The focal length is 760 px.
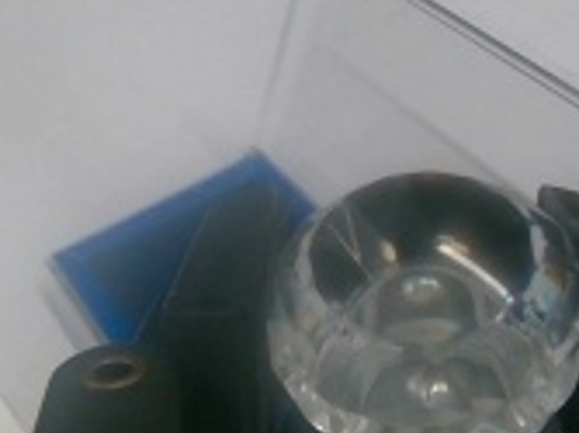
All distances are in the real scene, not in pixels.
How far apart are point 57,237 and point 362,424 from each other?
0.233 m

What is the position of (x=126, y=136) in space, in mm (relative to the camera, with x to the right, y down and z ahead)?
(-68, -34, 326)

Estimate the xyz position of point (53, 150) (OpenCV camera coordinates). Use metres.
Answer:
(-0.097, -0.027, 0.323)

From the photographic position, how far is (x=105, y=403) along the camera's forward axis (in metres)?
0.069

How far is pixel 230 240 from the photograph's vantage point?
0.302 feet

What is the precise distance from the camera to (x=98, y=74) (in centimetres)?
35.8

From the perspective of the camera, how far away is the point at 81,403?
6.9cm

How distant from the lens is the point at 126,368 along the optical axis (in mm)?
75

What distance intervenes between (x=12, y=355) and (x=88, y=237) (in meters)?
0.046

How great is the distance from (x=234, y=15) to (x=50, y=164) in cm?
12.6

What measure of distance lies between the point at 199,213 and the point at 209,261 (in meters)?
0.186

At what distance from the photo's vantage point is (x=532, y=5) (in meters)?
0.377

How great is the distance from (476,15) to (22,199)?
23.0 cm

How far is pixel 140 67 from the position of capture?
35.9 cm

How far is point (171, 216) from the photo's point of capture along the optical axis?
0.271 meters

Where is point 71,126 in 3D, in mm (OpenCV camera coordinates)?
(-93, -39, 333)

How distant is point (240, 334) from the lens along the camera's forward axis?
3.01 inches
